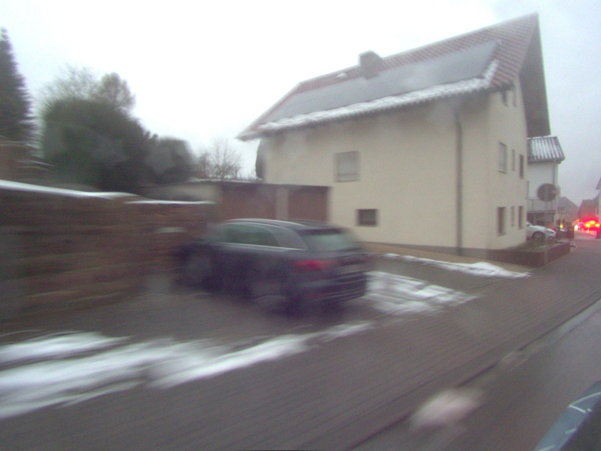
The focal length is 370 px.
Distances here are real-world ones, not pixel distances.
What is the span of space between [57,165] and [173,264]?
3.08 meters

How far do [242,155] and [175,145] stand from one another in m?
54.3

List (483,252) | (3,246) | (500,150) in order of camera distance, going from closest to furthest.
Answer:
(3,246), (483,252), (500,150)

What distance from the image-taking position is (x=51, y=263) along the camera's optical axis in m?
5.11

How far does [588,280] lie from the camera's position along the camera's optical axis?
1006 centimetres

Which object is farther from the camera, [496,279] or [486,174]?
[486,174]

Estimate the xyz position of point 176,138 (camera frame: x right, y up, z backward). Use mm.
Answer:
(-5735, 3869, -16920)

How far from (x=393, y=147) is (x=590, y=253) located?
11013mm

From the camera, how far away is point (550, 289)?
854cm

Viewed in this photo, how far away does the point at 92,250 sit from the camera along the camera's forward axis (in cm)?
562

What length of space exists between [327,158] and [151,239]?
35.0 ft

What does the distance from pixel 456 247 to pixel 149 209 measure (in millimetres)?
11137

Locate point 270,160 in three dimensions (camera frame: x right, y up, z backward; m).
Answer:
(-1.65, 3.41, -20.16)

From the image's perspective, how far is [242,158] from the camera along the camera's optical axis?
69.0 meters

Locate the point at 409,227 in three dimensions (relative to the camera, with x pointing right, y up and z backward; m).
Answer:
(4.48, -0.09, -15.56)

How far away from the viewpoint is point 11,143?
6991 millimetres

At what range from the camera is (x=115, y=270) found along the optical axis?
19.4 feet

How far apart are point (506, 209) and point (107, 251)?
1605 centimetres

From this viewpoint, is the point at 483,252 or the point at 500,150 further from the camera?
the point at 500,150

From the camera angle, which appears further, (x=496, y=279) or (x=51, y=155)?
(x=496, y=279)

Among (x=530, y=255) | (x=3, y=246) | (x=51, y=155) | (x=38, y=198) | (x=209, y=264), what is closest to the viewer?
(x=3, y=246)

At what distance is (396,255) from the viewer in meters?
13.0

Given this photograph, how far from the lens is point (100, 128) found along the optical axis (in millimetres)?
9109
